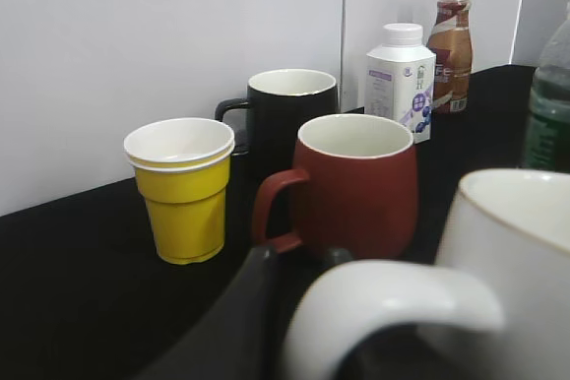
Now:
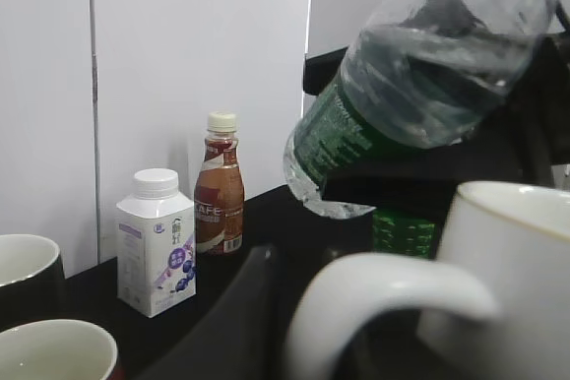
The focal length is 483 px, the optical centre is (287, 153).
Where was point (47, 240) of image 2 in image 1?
[323, 73]
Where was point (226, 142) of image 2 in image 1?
[460, 4]
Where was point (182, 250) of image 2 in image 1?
[423, 96]
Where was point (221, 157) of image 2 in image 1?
[454, 18]
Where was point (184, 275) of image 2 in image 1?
[423, 119]
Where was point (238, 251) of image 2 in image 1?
[462, 112]
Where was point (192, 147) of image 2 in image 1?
[417, 16]
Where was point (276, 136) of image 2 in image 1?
[494, 13]
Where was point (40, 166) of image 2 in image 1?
[304, 22]
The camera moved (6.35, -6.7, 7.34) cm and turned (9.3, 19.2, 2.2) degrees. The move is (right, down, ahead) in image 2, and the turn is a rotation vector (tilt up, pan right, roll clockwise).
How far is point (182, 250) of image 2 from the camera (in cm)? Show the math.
Match in image 1: (423, 96)
Lens distortion: small
With the camera's turn undone = (423, 96) rotated by (-9.3, -19.2, -2.2) degrees = (256, 174)
Disparity in y = 174 - 250 = -76 px
Pixels from centre = 174 - 153 = 21 px
Depth = (focal length * move down - pixels from centre * move ahead) / disparity = (483 * (-6.7) - 21 * 7.34) / (-76) = (-3236.1 - 154.14) / (-76) = -3390.24 / (-76) = 44.6 cm
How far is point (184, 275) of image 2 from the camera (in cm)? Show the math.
Match in image 1: (423, 119)
Lens distortion: small
With the camera's turn undone = (423, 119) rotated by (-9.3, -19.2, -2.2) degrees = (258, 196)
Disparity in y = 196 - 275 = -79 px
Pixels from centre = 196 - 153 = 43 px
Depth = (focal length * move down - pixels from centre * move ahead) / disparity = (483 * (-6.7) - 43 * 7.34) / (-79) = (-3236.1 - 315.62) / (-79) = -3551.72 / (-79) = 45.0 cm
